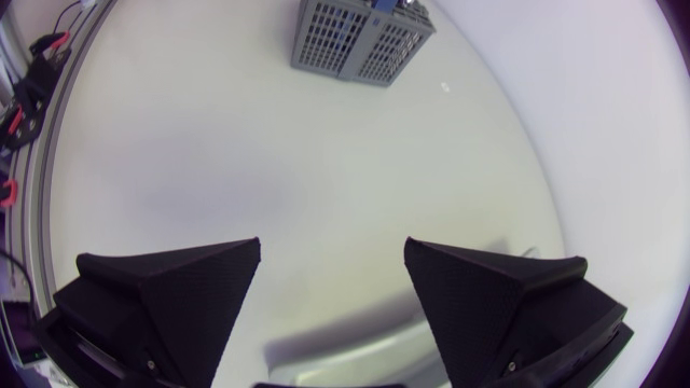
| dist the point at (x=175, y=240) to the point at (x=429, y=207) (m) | 0.275 |
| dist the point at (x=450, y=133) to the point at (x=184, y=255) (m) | 0.371 |
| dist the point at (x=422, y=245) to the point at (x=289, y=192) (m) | 0.166 |
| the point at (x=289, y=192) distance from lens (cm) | 23.2 |
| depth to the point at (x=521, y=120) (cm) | 48.2 |
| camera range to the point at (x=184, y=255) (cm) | 5.9 |
